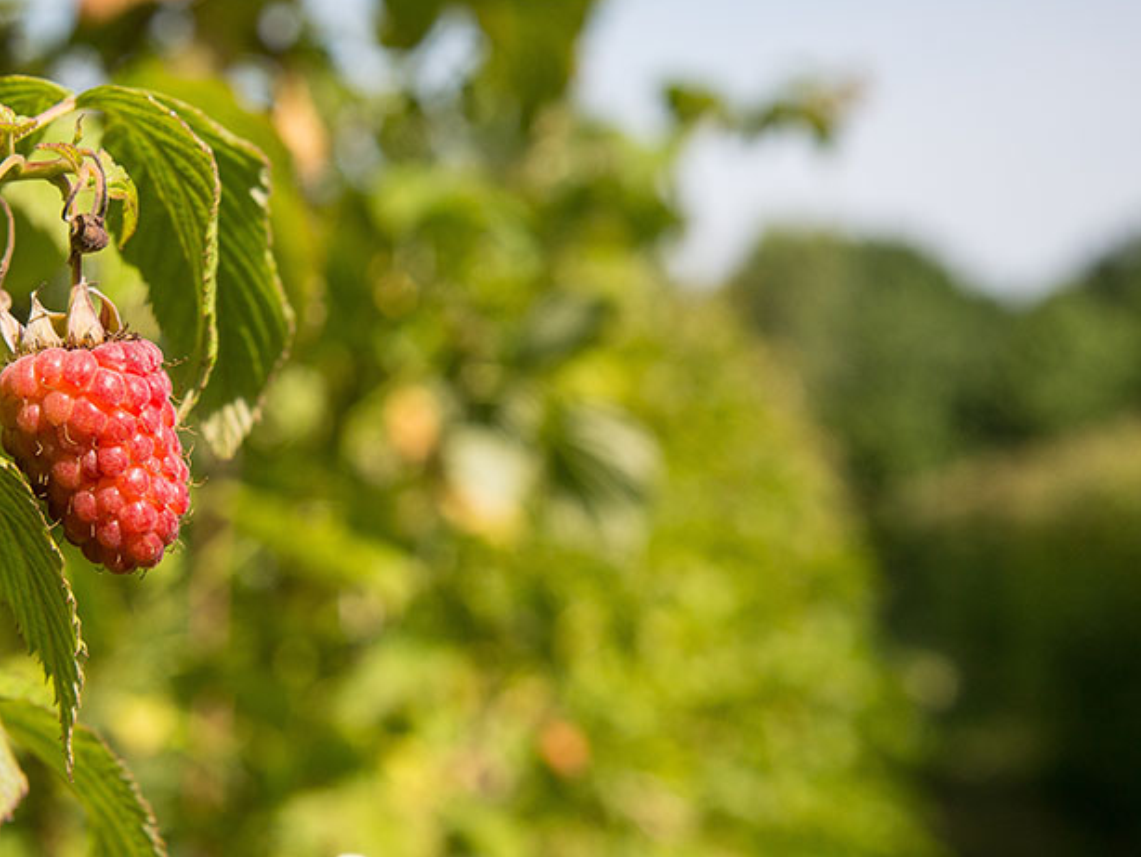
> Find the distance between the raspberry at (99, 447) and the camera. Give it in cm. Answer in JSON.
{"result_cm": 16.4}
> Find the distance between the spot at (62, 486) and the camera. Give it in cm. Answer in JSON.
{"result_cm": 16.7}
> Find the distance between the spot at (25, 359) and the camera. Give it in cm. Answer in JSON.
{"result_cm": 16.6}
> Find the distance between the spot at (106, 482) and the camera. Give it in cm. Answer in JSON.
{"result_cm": 16.6}
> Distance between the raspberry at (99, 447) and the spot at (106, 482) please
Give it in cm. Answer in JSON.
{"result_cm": 0.4}
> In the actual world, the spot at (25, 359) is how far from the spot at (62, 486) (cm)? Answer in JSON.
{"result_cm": 1.3}
